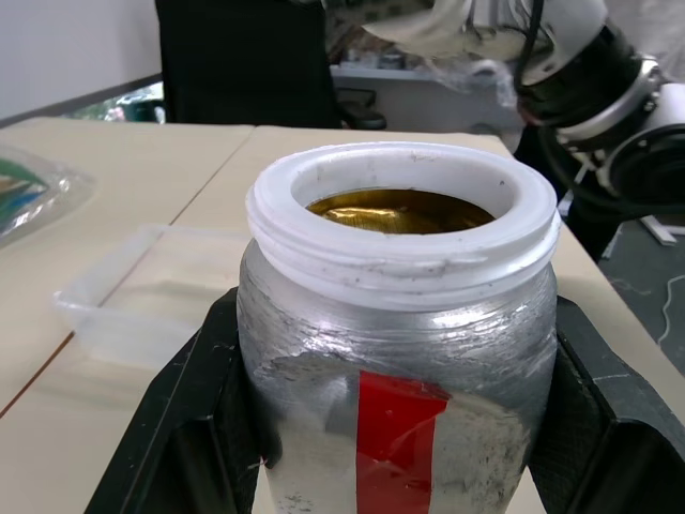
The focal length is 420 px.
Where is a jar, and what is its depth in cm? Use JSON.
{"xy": [398, 350], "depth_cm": 5.6}
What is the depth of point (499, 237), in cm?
5.4
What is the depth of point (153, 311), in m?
0.295
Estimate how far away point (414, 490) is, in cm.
6.4
